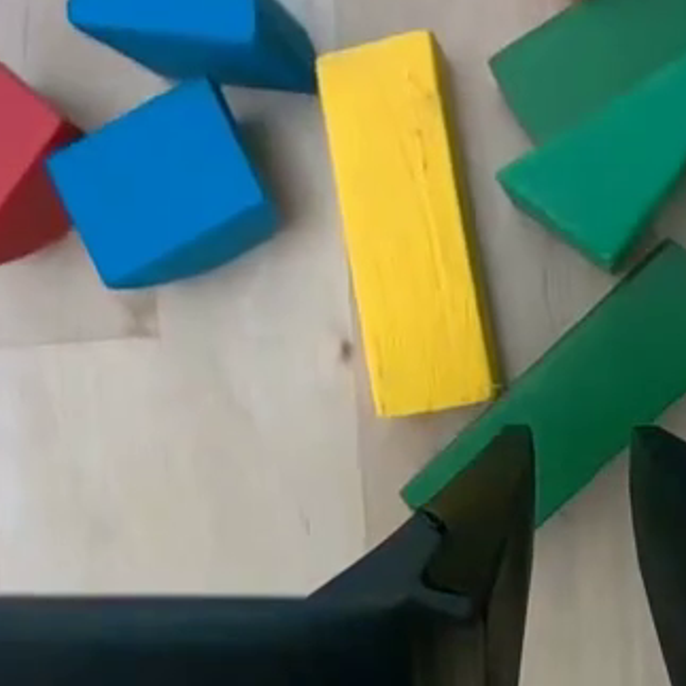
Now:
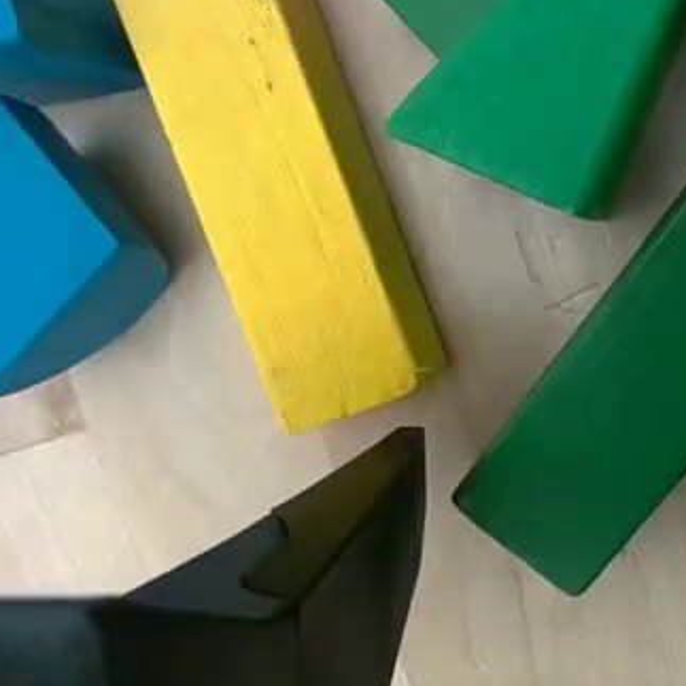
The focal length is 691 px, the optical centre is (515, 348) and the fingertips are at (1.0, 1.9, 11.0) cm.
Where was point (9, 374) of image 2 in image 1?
[137, 274]
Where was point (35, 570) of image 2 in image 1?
[69, 446]
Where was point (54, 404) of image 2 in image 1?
[136, 310]
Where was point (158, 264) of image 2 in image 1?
[271, 222]
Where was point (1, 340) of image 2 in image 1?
[144, 247]
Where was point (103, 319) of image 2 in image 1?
[215, 252]
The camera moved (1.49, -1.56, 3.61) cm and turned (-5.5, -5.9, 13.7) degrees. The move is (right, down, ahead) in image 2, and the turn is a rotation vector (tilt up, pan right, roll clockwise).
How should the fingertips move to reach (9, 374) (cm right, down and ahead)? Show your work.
In image 1: (137, 274)
Lens distortion: small
Without the rotation = (137, 274) rotated by (5.5, 5.9, -13.7) degrees = (208, 292)
Disparity in x = 208 - 9 = 199 px
Pixels from centre = 208 - 515 = -307 px
Depth = (focal length · move right - pixels from centre · move ahead) / disparity = (691 · 1.49 - (-307) · 3.61) / 199 = (1029.59 - (-1108.27)) / 199 = 2137.86 / 199 = 10.7 cm
Right of the camera = (x - centre x) · depth / focal length = (9 - 515) · 10.7 / 691 = -7.8 cm
Down from the camera = (y - centre y) · depth / focal length = (374 - 348) · 10.7 / 691 = 0.4 cm
From the fingertips = (right, down, depth) - fingertips = (-7.8, 0.4, 10.7) - (1.0, 1.9, 11.0) = (-8.8, -1.5, -0.3) cm
If I closed now, would that point be between the fingertips? no
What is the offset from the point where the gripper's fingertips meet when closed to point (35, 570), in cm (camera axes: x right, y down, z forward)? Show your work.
In image 1: (69, 446)
Lens distortion: small
Without the rotation = (69, 446) rotated by (5.5, 5.9, -13.7) degrees = (194, 463)
Disparity in x = 194 - 35 = 159 px
Pixels from centre = 194 - 515 = -321 px
Depth = (focal length · move right - pixels from centre · move ahead) / disparity = (691 · 1.49 - (-321) · 3.61) / 159 = (1029.59 - (-1158.81)) / 159 = 2188.4 / 159 = 13.8 cm
Right of the camera = (x - centre x) · depth / focal length = (35 - 515) · 13.8 / 691 = -9.6 cm
Down from the camera = (y - centre y) · depth / focal length = (570 - 348) · 13.8 / 691 = 4.4 cm
From the fingertips = (right, down, depth) - fingertips = (-9.6, 4.4, 13.8) - (1.0, 1.9, 11.0) = (-10.6, 2.5, 2.8) cm
If I closed now, would that point be between the fingertips? no
